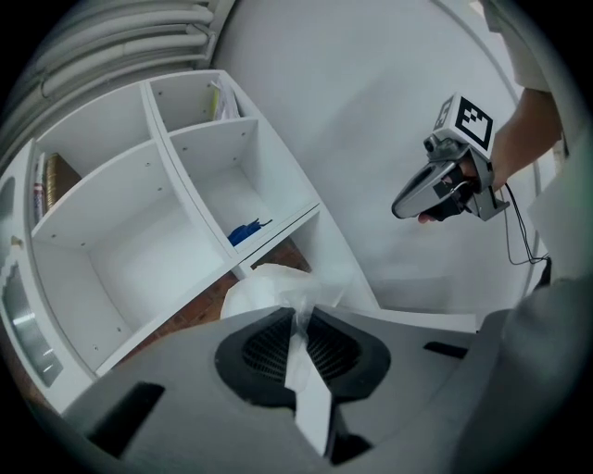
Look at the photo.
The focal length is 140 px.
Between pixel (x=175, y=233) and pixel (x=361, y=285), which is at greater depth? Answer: Pixel (x=361, y=285)
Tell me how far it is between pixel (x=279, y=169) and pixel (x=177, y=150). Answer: Approximately 11.6 inches
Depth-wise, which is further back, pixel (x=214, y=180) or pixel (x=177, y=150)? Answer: Pixel (x=214, y=180)
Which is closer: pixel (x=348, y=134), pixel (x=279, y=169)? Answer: Pixel (x=279, y=169)
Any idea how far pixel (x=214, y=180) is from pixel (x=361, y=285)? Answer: Approximately 26.9 inches
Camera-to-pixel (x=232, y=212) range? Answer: Approximately 19.3 inches
